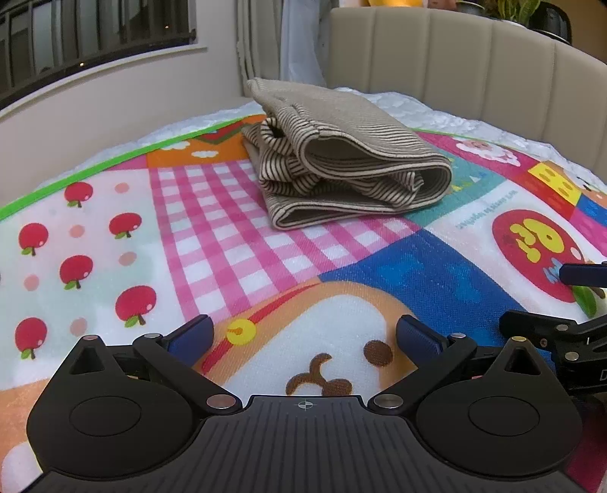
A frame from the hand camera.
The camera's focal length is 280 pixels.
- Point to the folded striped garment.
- (x=341, y=159)
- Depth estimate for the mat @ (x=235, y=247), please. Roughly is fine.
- 21 centimetres
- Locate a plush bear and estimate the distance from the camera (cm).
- plush bear not found
